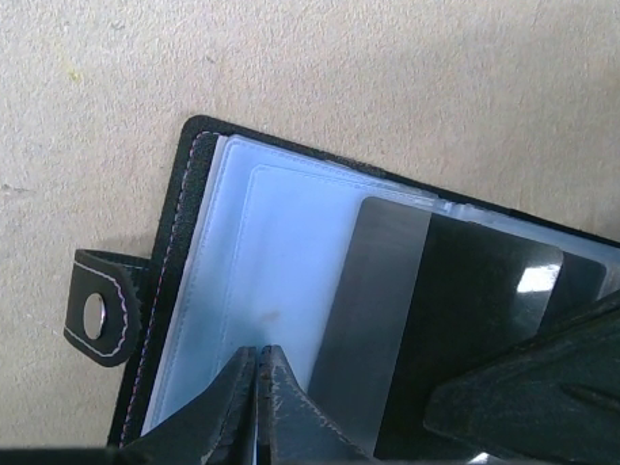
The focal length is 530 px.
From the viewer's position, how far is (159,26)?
139 millimetres

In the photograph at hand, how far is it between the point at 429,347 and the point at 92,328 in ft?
0.324

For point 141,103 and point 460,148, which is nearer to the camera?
point 141,103

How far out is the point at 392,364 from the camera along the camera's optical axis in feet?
0.523

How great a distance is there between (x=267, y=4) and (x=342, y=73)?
0.090ft

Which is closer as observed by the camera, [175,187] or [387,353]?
[175,187]

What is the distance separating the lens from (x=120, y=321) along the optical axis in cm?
10.1

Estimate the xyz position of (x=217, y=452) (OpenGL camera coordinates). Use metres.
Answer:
(-0.013, -0.032, -0.073)

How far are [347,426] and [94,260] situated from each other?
9.1 cm

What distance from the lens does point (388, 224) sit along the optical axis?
154mm

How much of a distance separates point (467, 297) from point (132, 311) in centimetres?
10.4

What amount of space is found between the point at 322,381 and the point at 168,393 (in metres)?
0.044

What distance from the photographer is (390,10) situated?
6.09 inches

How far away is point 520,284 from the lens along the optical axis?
0.167 m

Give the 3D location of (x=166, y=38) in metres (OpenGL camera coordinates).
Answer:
(-0.038, 0.051, -0.140)

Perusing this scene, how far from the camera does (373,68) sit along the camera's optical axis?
155 millimetres

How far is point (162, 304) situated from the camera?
0.455 feet

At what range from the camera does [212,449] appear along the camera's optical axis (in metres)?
0.075

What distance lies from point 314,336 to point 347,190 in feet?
0.140

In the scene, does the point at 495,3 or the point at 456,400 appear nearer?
the point at 456,400

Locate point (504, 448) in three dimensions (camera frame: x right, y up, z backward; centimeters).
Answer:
(5.0, -5.6, -13.5)
